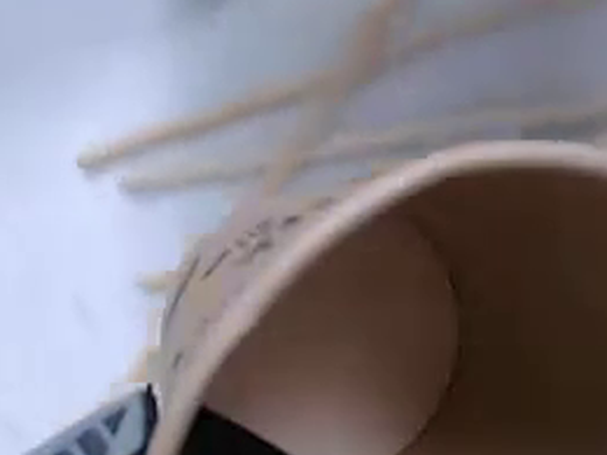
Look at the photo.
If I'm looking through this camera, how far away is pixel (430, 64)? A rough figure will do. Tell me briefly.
About 0.26 m from the camera.

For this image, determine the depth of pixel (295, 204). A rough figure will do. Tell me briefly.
About 0.27 m.

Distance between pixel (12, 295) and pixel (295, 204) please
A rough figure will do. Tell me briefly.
Approximately 0.10 m.

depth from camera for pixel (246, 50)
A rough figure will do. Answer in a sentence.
The camera is 0.28 m from pixel (246, 50).

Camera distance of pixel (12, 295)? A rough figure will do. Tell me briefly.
Around 0.32 m.

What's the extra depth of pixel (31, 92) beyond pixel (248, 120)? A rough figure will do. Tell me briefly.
About 0.04 m.

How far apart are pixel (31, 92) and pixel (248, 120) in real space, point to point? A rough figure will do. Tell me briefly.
0.08 m or so.

